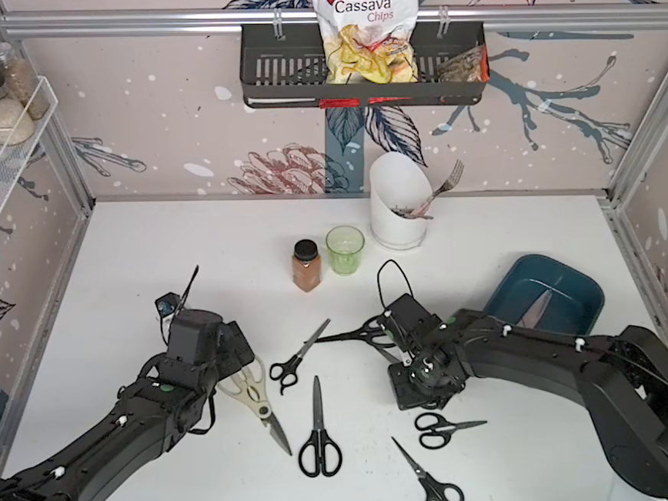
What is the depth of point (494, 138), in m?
1.19
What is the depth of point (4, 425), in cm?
96.2
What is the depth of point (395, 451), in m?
0.88
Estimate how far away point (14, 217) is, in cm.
101.6
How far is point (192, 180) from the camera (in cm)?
124.6
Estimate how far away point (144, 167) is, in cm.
122.8
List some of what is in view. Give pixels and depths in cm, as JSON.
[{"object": "white utensil holder cup", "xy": [400, 188], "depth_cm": 107.8}, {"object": "green translucent cup", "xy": [345, 244], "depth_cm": 109.0}, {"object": "pink handled utensil", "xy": [455, 175], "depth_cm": 105.1}, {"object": "clear glass jar", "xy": [21, 76], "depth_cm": 86.3}, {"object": "brown spice jar", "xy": [307, 258], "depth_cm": 100.8}]
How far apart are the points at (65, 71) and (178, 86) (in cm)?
20.6
